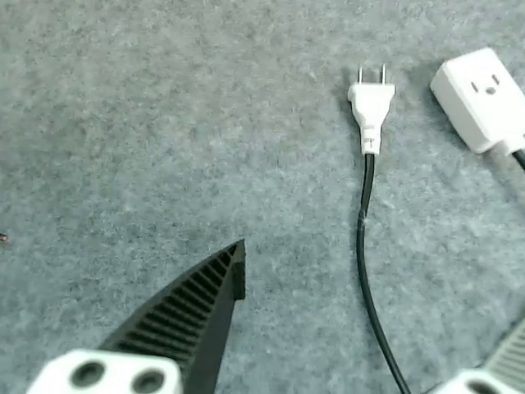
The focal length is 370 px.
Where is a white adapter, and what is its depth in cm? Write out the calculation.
Location: (480, 98)
Edge pixels: (456, 58), (514, 151)
Apparent size = √((514 - 456)² + (151 - 58)²) = 110 px
True size ≈ 5.5 cm
Distance = focal length · true size / apparent size = 370 · 5.5 / 110 = 18.5 cm
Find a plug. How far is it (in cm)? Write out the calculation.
Location: (371, 98)
Edge pixels: (351, 104), (386, 113)
Apparent size = √((386 - 351)² + (113 - 104)²) = 36 px
True size ≈ 1.9 cm
Distance = focal length · true size / apparent size = 370 · 1.9 / 36 = 19.5 cm
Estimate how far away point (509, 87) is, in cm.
18.5
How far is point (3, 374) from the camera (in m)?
0.179
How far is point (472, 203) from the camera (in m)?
0.189
